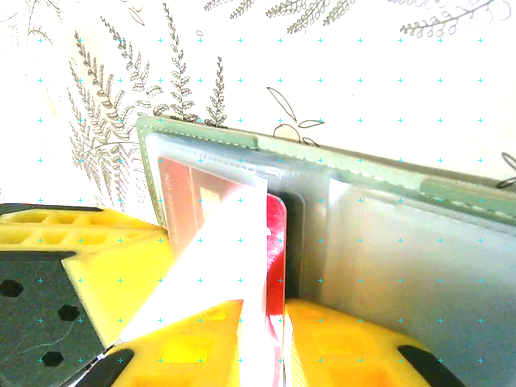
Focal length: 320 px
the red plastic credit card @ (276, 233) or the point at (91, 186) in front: the red plastic credit card @ (276, 233)
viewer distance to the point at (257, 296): 0.094 m
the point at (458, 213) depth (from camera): 0.058 m
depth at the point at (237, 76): 0.086 m
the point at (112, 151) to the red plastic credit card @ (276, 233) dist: 0.113 m
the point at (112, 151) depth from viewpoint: 0.156 m
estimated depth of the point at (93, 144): 0.169 m
